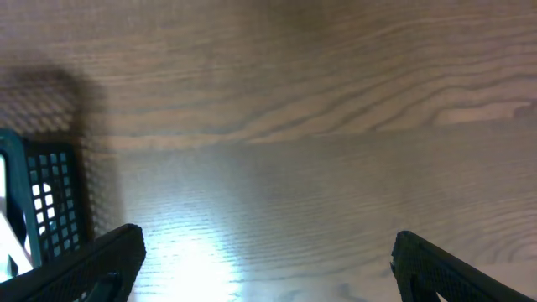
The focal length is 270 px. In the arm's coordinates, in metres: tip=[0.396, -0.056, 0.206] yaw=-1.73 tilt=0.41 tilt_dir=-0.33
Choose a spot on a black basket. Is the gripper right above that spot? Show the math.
Black basket: at (44, 189)
Spot straight below the gripper: (252, 175)
Gap right in the picture: about -0.187 m
Gap up in the picture: about -0.006 m
Picture right, in the arm's axes = (cos(yaw), sin(yaw)) = (cos(-1.73), sin(-1.73)) = (-0.159, -0.987)
Picture up, in the arm's axes = (-sin(yaw), cos(yaw)) = (0.987, -0.159)
Move = gap right * picture right + gap up * picture up = -0.187 * (-0.159, -0.987) + (-0.006) * (0.987, -0.159) = (0.024, 0.186) m
New position = tip + move = (0.396, -0.056) + (0.024, 0.186) = (0.420, 0.130) m
Distance to move = sqrt(0.024^2 + 0.186^2) = 0.188 m
Lined up (within 0.02 m)? 0.188 >= 0.02, so no
